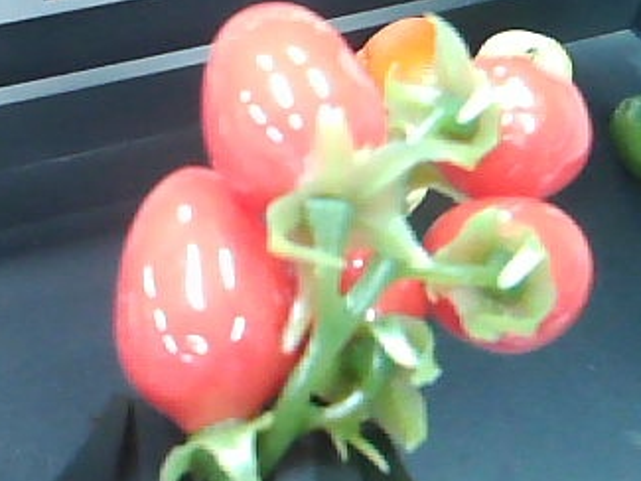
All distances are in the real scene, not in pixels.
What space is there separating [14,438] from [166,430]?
59.6 centimetres

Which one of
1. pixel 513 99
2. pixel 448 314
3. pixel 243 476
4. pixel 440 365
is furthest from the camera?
pixel 440 365

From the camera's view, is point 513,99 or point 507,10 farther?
point 507,10

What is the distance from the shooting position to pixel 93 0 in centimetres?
89.1

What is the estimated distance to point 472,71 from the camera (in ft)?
0.367

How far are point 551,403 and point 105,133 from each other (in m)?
0.430

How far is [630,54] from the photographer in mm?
975

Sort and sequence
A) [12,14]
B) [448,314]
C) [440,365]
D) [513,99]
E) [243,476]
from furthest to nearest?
[12,14], [440,365], [513,99], [448,314], [243,476]

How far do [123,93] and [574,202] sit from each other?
384mm

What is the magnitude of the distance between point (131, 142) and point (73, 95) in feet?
0.250

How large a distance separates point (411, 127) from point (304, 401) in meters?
0.031

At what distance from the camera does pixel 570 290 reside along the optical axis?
0.482 ft

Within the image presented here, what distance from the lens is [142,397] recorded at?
0.108 m

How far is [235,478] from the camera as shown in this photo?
9.5 centimetres

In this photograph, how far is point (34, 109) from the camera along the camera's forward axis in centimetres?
79.7

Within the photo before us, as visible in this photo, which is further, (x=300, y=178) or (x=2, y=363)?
(x=2, y=363)

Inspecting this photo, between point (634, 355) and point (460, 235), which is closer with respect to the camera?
point (460, 235)

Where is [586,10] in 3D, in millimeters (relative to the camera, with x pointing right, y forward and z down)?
(257, 968, -224)

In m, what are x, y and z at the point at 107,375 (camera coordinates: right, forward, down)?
(-0.152, 0.693, 0.097)

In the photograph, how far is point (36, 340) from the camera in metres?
0.714

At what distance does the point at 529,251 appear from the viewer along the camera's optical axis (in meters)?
0.111

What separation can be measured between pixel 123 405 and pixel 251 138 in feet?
0.109

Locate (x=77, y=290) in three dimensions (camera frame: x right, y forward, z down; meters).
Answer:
(-0.188, 0.746, 0.039)
